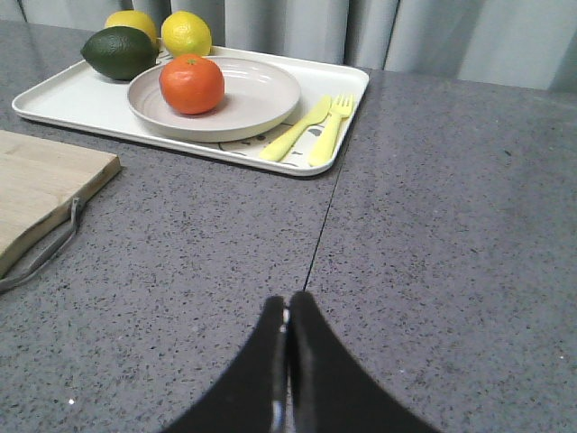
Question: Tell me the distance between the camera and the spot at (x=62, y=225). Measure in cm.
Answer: 36.8 cm

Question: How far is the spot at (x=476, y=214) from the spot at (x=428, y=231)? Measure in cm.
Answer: 5.6 cm

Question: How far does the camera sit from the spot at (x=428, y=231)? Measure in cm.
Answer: 38.2 cm

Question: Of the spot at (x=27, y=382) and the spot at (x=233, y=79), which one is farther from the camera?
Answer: The spot at (x=233, y=79)

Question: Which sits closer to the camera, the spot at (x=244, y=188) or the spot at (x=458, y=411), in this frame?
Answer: The spot at (x=458, y=411)

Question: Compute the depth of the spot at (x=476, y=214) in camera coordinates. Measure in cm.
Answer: 40.3 cm

